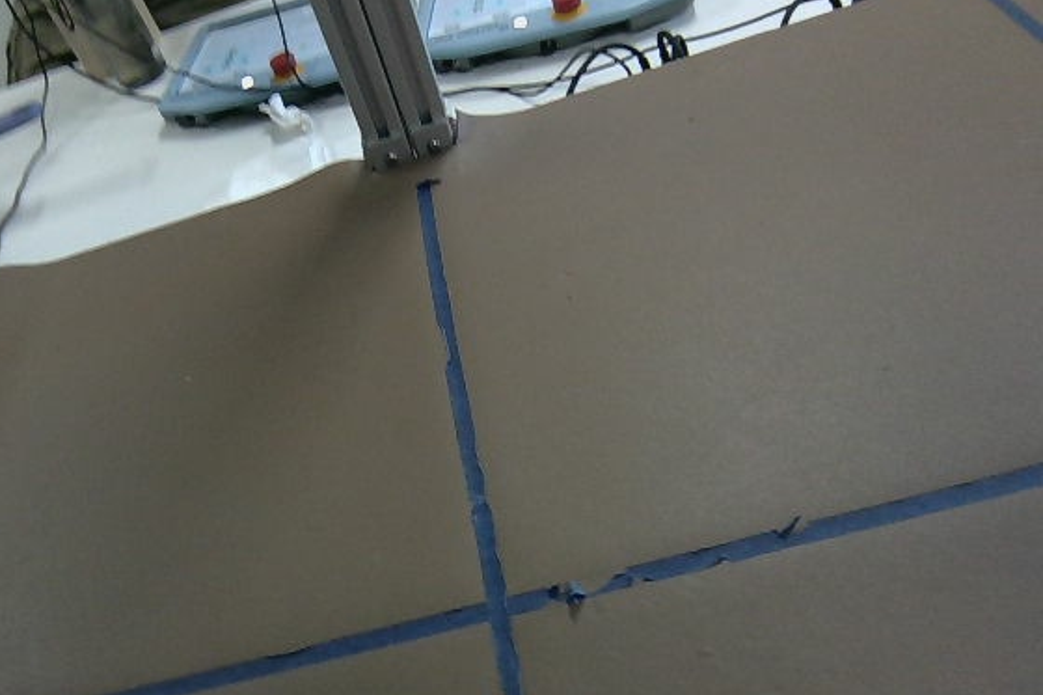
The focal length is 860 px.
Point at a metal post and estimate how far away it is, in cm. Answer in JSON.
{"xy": [382, 75], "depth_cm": 57.8}
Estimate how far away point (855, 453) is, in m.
0.39
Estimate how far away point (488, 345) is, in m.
0.49
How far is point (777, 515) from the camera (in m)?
0.38
